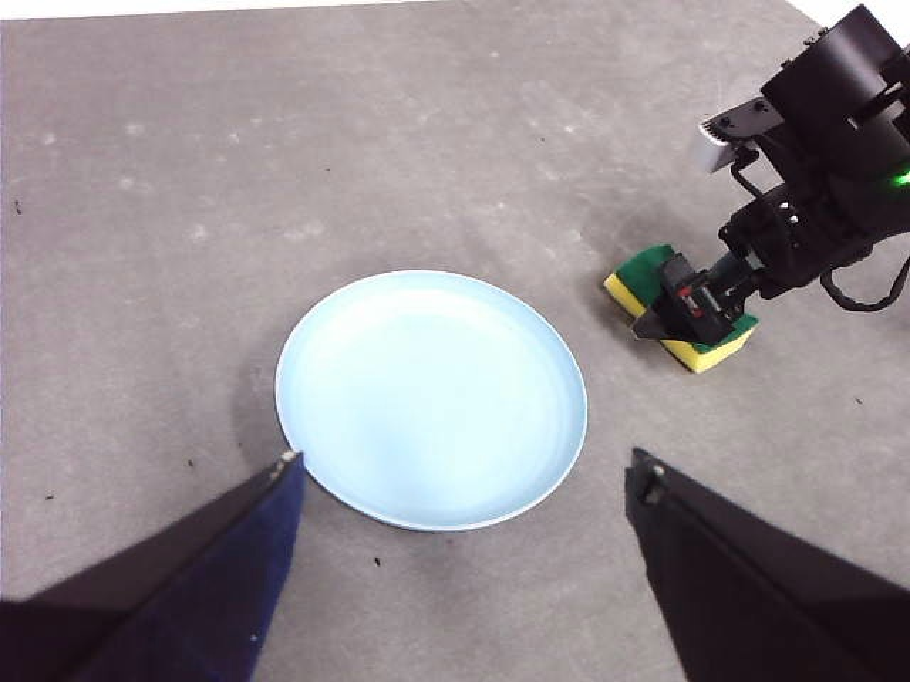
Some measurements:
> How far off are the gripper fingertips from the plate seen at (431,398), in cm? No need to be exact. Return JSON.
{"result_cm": 30}
